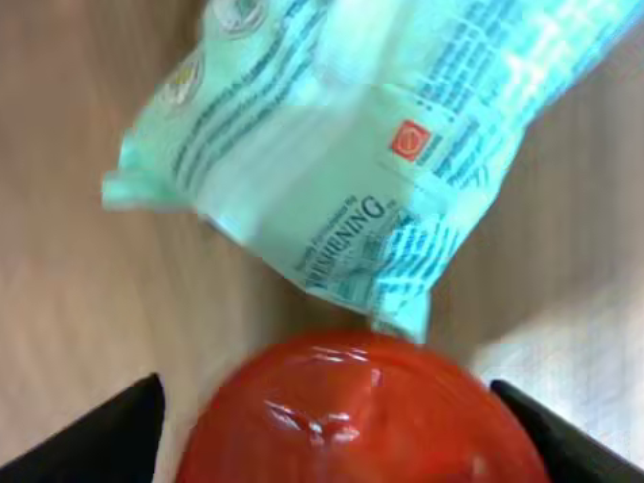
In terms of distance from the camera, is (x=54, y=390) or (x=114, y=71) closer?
(x=114, y=71)

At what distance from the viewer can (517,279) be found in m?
0.101

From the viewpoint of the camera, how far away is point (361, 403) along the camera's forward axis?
0.258 ft

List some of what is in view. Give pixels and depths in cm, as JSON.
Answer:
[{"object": "sauce bottle", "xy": [348, 417], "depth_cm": 7.9}]

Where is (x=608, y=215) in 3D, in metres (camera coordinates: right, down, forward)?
(0.061, -0.005, 0.092)

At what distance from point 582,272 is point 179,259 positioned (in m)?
0.104

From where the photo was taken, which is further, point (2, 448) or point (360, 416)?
point (2, 448)

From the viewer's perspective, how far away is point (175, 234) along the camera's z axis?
0.411 ft

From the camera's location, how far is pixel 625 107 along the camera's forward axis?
0.281ft

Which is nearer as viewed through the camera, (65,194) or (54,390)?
(65,194)

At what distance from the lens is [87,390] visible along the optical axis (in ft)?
0.513

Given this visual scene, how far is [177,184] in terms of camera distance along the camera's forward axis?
0.108 m

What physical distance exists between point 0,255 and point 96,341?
4.5 centimetres

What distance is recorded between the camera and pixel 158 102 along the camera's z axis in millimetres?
109

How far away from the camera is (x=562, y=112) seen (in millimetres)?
88

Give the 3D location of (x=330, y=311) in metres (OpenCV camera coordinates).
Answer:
(0.002, 0.019, 0.119)

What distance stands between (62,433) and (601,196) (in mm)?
109
